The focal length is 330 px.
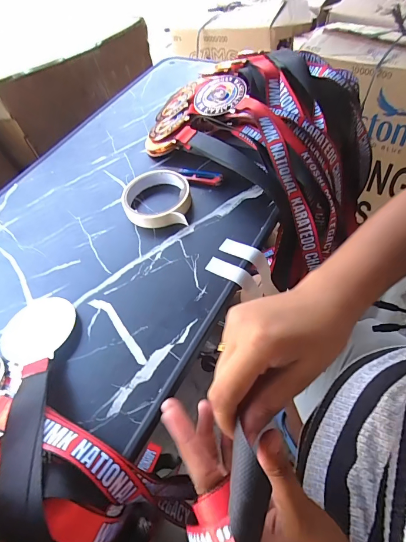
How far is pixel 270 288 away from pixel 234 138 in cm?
21.3

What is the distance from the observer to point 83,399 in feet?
0.99

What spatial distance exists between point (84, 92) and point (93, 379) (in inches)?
25.69

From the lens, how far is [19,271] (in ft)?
1.33

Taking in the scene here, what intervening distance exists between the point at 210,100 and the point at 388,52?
69.6 cm

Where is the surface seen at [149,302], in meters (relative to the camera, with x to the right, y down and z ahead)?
(-0.057, 0.034, 0.353)

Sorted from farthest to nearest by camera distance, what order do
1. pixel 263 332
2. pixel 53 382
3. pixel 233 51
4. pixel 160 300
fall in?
pixel 233 51 > pixel 160 300 > pixel 53 382 > pixel 263 332

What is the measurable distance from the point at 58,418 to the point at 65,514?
0.225 feet

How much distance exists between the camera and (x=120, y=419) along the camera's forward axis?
285mm

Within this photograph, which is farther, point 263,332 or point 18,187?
point 18,187

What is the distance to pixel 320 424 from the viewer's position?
13.31 inches

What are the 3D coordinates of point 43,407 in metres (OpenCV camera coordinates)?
(-0.135, 0.116, 0.279)

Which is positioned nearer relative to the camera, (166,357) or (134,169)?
(166,357)

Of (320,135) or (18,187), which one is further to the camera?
(18,187)

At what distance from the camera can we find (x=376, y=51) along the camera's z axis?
881 millimetres

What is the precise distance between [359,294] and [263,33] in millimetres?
1225

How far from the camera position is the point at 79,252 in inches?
16.13

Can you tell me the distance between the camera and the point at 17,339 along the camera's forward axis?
34.4cm

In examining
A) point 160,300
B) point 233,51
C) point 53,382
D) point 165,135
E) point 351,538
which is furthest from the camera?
point 233,51

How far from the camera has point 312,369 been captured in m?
0.21

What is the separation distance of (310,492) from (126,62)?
0.90m

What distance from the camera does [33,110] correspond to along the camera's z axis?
76.4cm

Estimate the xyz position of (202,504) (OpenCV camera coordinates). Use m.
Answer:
(0.000, 0.146, 0.205)
